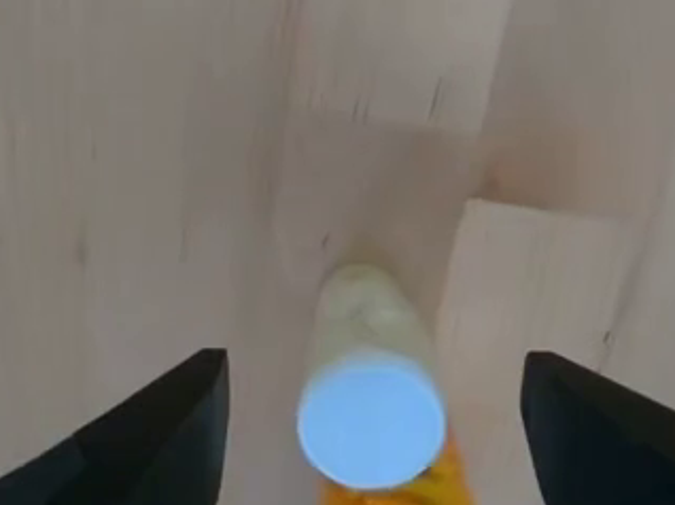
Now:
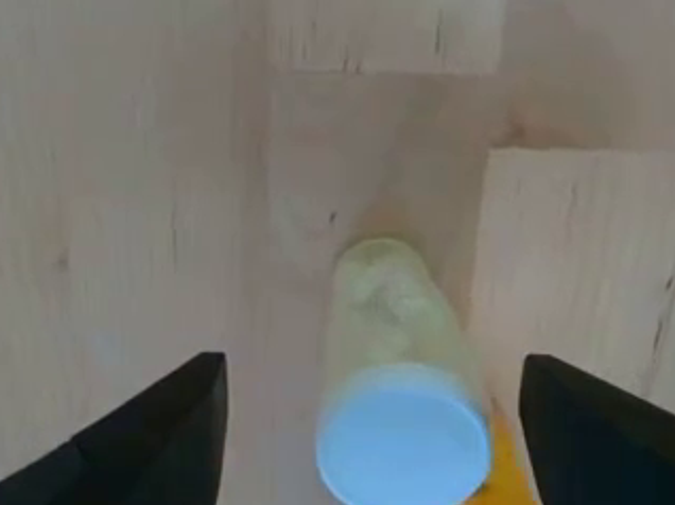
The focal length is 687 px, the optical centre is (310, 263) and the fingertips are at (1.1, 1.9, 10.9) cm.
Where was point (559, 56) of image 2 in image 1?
[532, 126]
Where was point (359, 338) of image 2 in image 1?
[340, 342]
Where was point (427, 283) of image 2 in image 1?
[403, 302]
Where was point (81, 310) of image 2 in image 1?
[90, 301]
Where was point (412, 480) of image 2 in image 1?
[376, 445]
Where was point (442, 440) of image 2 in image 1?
[407, 420]
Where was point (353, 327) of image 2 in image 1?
[335, 333]
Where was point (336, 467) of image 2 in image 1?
[314, 437]
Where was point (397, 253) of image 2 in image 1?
[378, 278]
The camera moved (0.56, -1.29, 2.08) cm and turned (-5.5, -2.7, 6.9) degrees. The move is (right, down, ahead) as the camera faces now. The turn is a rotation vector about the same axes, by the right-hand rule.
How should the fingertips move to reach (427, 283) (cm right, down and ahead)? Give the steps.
In image 1: (403, 302)
Lens distortion: small
Without the rotation = (403, 302) rotated by (5.5, 2.7, -6.9) degrees = (436, 223)
Disparity in y = 223 − 283 = -60 px
Pixels from centre = 223 − 263 = -40 px
Depth = (focal length × move down − pixels from centre × move ahead) / disparity = (687 × (-1.29) − (-40) × 2.08) / (-60) = (-886.23 − (-83.2)) / (-60) = -803.03 / (-60) = 13.4 cm
Right of the camera = (x − centre x) × depth / focal length = (427 − 310) × 13.4 / 687 = 2.3 cm
Down from the camera = (y − centre y) × depth / focal length = (283 − 263) × 13.4 / 687 = 0.4 cm
Offset = (right, down, depth) − fingertips = (2.3, 0.4, 13.4) − (1.1, 1.9, 10.9) = (1.2, -1.5, 2.5) cm
Is that point where the fingertips would close? no
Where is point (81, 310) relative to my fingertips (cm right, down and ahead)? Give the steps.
In image 1: (90, 301)
Lens distortion: small
Without the rotation = (90, 301) rotated by (5.5, 2.7, -6.9) degrees = (128, 259)
Disparity in y = 259 − 310 = -51 px
Pixels from centre = 259 − 263 = -4 px
Depth = (focal length × move down − pixels from centre × move ahead) / disparity = (687 × (-1.29) − (-4) × 2.08) / (-51) = (-886.23 − (-8.32)) / (-51) = -877.91 / (-51) = 17.2 cm
Right of the camera = (x − centre x) × depth / focal length = (81 − 310) × 17.2 / 687 = -5.7 cm
Down from the camera = (y − centre y) × depth / focal length = (310 − 263) × 17.2 / 687 = 1.2 cm
Offset = (right, down, depth) − fingertips = (-5.7, 1.2, 17.2) − (1.1, 1.9, 10.9) = (-6.8, -0.7, 6.3) cm
Is that point where the fingertips would close? no
